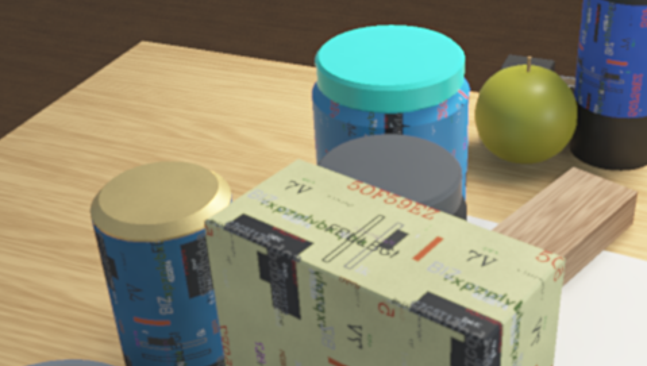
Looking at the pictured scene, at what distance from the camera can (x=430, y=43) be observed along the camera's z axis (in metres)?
0.485

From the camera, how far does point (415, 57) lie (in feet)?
1.548

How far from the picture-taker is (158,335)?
375 millimetres

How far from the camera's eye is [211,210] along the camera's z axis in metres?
0.361

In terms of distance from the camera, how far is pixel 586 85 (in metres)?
0.605

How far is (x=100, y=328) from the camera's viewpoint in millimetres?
515

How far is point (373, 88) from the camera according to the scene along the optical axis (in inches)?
17.64

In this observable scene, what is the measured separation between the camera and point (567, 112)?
602 mm
